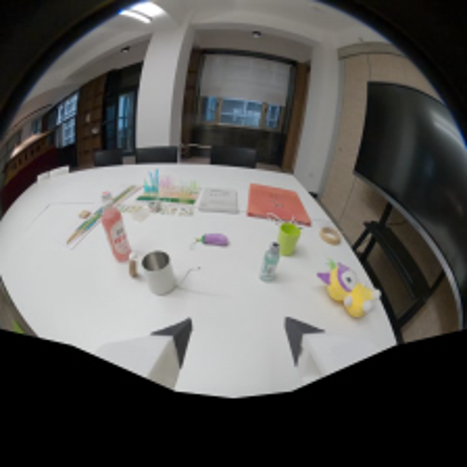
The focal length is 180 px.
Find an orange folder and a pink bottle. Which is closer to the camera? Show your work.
Orange folder: pixel (278, 203), depth ≈ 89.7 cm
Pink bottle: pixel (115, 234), depth ≈ 42.9 cm
Comparison: 42.9 < 89.7
Closer to the camera: pink bottle
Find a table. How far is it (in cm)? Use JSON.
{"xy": [240, 303], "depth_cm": 43.3}
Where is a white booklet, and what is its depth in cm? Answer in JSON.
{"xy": [219, 199], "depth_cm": 85.9}
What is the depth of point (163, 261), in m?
0.437
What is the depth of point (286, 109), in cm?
379.8
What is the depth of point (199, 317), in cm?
38.7
